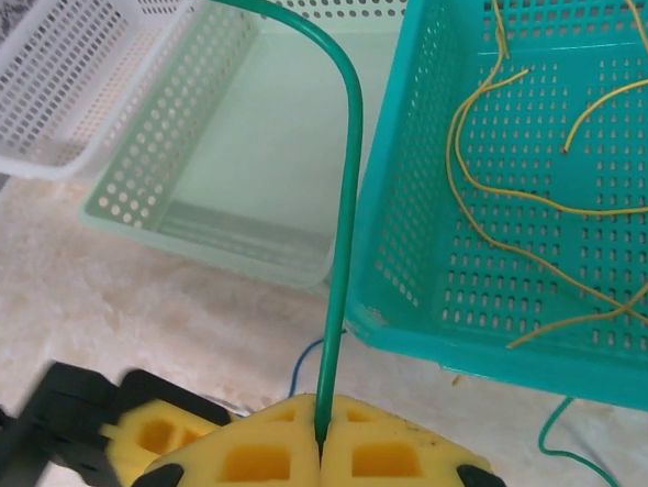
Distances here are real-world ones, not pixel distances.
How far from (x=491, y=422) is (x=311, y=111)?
0.335 metres

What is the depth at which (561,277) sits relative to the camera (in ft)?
1.007

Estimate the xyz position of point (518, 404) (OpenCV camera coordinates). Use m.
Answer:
(0.131, 0.107, 0.286)

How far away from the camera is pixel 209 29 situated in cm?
47.1

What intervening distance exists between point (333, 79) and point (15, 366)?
0.449 meters

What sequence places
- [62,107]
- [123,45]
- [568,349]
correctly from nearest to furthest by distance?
[568,349]
[62,107]
[123,45]

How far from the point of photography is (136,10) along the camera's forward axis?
0.623 metres

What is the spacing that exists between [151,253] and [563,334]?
379 mm

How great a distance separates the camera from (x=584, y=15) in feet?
1.198

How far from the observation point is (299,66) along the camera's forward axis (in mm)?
494

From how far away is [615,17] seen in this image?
0.359 meters

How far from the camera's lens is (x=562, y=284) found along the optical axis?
0.305 meters

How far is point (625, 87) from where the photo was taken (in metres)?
0.339

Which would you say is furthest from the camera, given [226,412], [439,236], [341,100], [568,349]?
[341,100]

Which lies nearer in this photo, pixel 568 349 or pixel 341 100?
pixel 568 349

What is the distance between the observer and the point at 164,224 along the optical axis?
453 millimetres

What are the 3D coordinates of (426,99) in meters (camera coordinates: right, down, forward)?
(0.078, -0.109, 0.331)

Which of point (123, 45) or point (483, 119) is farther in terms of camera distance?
point (123, 45)

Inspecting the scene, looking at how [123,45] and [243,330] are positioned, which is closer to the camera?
[243,330]

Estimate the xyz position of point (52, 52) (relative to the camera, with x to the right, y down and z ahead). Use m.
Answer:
(-0.353, -0.248, 0.558)

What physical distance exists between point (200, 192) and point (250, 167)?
2.40 inches

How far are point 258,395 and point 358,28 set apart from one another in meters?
0.397

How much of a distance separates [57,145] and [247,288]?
0.377 metres
